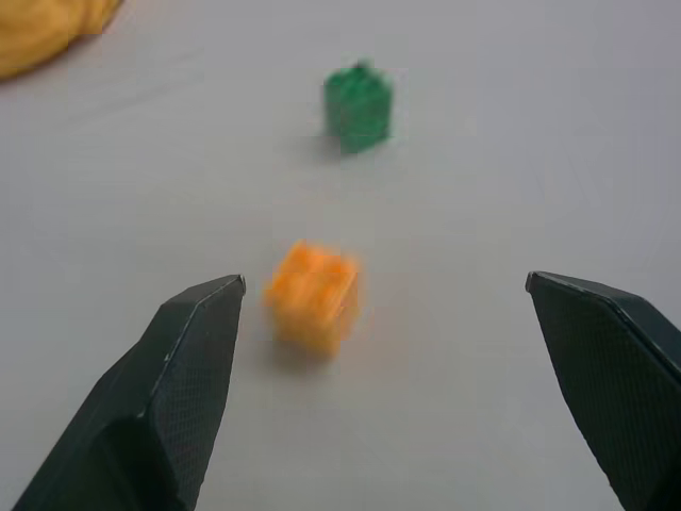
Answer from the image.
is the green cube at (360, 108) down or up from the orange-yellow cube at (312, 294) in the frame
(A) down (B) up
(B) up
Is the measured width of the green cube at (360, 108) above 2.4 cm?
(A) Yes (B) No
(A) Yes
